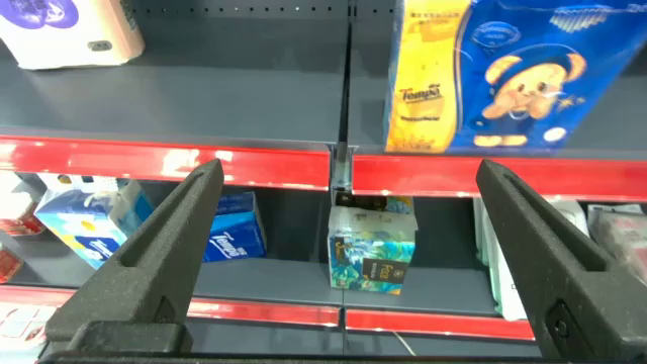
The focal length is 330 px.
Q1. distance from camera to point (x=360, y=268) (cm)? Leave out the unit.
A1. 57.6

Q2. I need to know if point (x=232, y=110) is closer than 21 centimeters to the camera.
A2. no

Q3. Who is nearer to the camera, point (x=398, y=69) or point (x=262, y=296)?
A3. point (x=398, y=69)

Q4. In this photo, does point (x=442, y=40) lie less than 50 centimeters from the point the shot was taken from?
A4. yes

